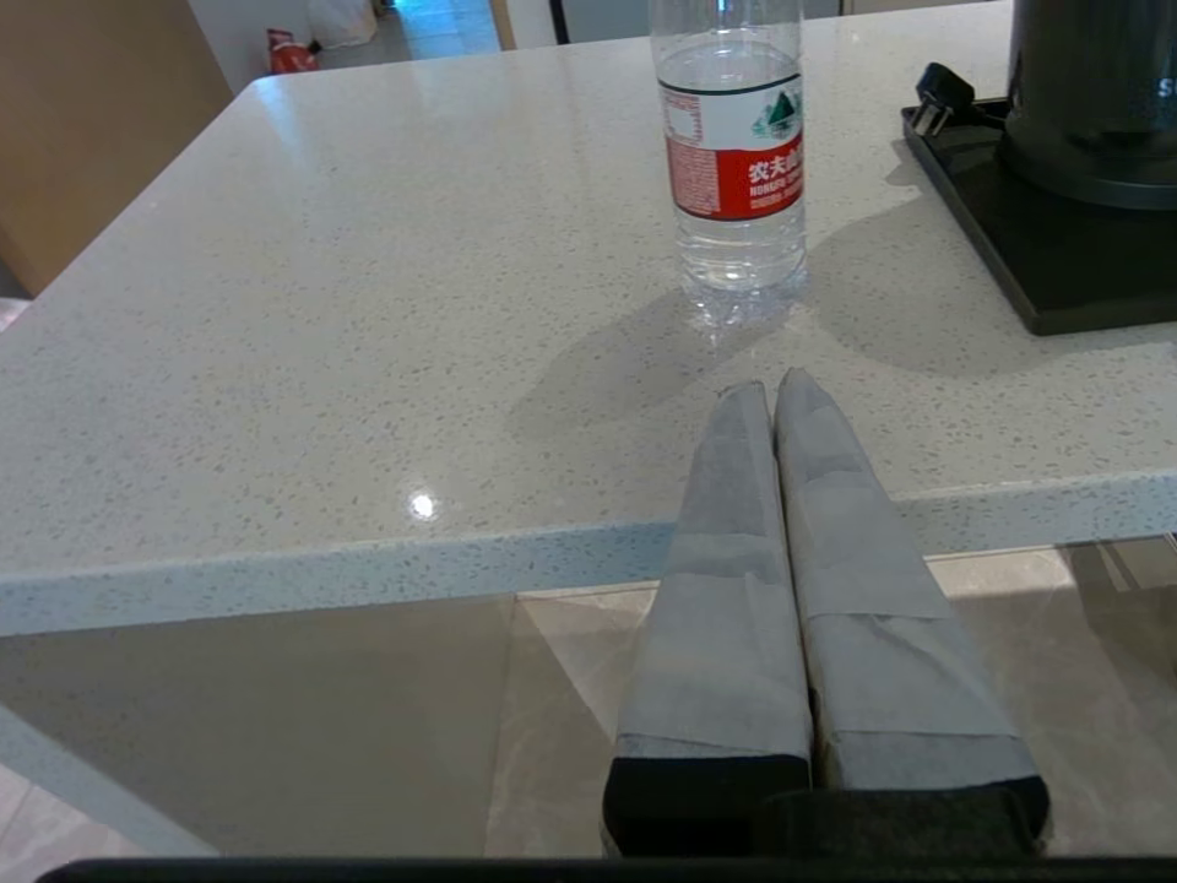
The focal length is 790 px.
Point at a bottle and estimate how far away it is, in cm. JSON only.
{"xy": [726, 41], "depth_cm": 29.7}
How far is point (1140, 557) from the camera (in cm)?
129.0
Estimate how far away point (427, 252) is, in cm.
46.8
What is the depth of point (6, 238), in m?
1.361
